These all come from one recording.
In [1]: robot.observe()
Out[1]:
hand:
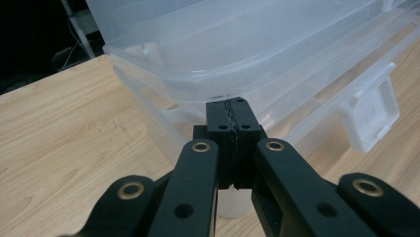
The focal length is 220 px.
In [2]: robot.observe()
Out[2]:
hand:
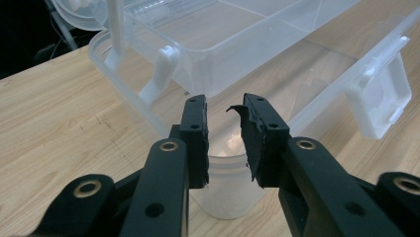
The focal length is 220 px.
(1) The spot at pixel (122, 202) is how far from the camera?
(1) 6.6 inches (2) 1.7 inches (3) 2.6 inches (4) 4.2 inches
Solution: (3)
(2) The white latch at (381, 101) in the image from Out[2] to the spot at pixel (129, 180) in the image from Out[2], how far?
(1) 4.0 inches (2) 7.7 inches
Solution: (2)
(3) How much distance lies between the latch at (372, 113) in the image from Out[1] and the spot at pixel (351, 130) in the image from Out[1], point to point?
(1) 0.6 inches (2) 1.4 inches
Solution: (2)
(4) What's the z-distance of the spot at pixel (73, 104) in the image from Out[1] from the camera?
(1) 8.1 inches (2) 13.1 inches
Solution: (2)
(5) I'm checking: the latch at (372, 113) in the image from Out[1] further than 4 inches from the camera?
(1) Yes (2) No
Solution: (1)
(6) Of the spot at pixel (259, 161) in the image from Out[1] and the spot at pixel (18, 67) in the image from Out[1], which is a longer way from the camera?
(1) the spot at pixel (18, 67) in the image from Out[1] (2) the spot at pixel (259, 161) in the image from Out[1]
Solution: (1)
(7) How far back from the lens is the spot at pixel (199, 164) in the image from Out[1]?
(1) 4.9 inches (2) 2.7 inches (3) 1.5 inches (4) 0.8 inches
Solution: (2)
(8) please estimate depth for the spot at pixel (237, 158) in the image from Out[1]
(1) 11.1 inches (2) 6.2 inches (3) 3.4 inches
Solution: (3)
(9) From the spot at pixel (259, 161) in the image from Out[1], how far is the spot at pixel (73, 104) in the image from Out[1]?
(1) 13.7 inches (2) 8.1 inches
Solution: (1)
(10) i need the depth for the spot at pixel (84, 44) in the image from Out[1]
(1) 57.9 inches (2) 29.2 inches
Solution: (1)
